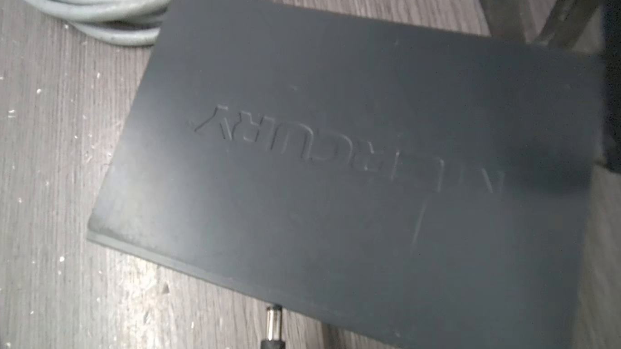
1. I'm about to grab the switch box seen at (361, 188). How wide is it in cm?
Roughly 10.3 cm
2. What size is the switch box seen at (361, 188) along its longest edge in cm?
Roughly 16.0 cm
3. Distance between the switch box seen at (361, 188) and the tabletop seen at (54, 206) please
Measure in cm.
Roughly 14.2 cm
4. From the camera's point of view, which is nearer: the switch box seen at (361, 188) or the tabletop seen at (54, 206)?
The switch box
